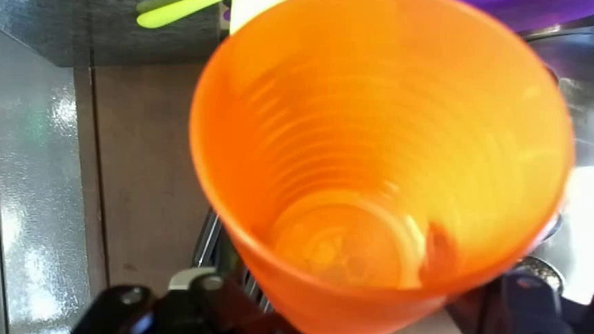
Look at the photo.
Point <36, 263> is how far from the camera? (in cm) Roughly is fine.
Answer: Maybe 57 centimeters.
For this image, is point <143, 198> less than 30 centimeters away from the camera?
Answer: nope
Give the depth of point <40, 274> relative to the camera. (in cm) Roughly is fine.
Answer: It's about 57 centimeters away.
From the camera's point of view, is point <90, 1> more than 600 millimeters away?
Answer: nope
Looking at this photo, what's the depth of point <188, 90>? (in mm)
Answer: Point <188, 90> sits about 573 millimeters away.
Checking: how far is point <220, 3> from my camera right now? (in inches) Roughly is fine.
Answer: Its depth is about 15 inches.
